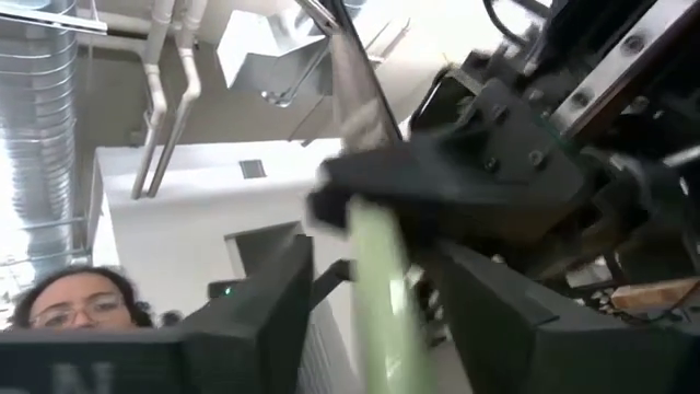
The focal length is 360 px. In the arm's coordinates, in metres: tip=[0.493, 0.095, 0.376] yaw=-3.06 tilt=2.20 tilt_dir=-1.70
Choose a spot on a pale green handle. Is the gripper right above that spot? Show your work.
Pale green handle: at (382, 296)
Going straight down, the gripper lands at: (381, 253)
Gap right in the picture ≈ -0.004 m
Gap up in the picture ≈ -0.014 m
Picture right, in the arm's axes = (cos(yaw), sin(yaw)) = (cos(-3.06), sin(-3.06)) = (-0.997, -0.082)
Picture up, in the arm's axes = (-sin(yaw), cos(yaw)) = (0.082, -0.997)
Move = gap right · picture right + gap up · picture up = -0.004 · (-0.997, -0.082) + (-0.014) · (0.082, -0.997) = (0.003, 0.014) m
Goal = tip + move = (0.493, 0.095) + (0.003, 0.014) = (0.496, 0.109) m
Length of the move = √(0.003² + 0.014²) = 0.014 m
Lined up (within 0.02 m)? 0.014 < 0.02, so yes
